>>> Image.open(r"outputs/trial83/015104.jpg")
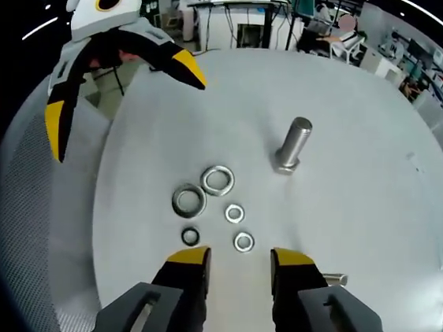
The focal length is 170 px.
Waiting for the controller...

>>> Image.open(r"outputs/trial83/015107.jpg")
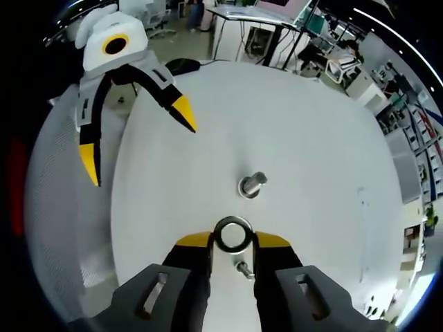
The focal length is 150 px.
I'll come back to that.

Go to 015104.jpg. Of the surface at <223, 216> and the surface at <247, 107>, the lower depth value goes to the surface at <223, 216>.
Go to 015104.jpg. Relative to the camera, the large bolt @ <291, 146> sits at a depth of 14.3 centimetres.
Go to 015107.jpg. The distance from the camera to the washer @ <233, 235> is 20.9 centimetres.
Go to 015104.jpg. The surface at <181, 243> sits 13.8 centimetres from the camera.
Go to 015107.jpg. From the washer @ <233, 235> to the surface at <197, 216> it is 6.3 centimetres.
